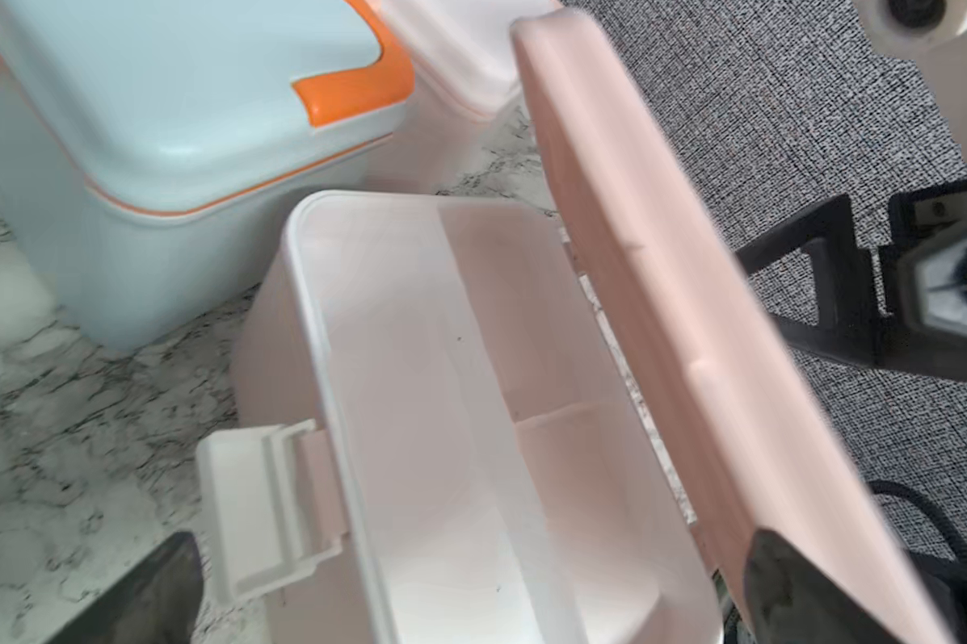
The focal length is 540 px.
(1) Can I get the width of the white latch at pixel (x=275, y=528) in inches?
Solution: Approximately 1.6in
